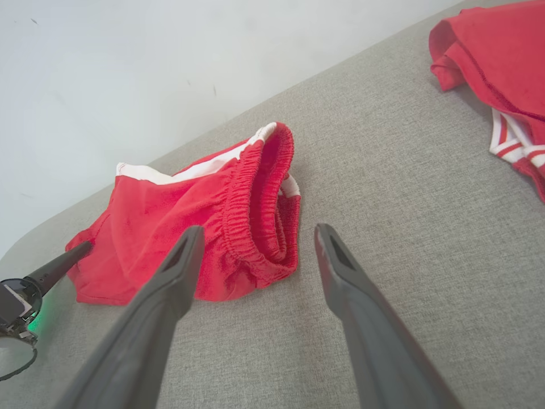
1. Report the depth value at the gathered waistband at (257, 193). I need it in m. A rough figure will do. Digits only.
0.19
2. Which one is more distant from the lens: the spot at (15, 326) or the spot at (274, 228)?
spot at (15, 326)
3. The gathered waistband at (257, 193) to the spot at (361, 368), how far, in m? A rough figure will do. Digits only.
0.14
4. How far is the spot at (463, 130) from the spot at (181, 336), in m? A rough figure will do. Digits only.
0.26
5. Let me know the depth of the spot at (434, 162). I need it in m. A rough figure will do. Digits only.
0.20
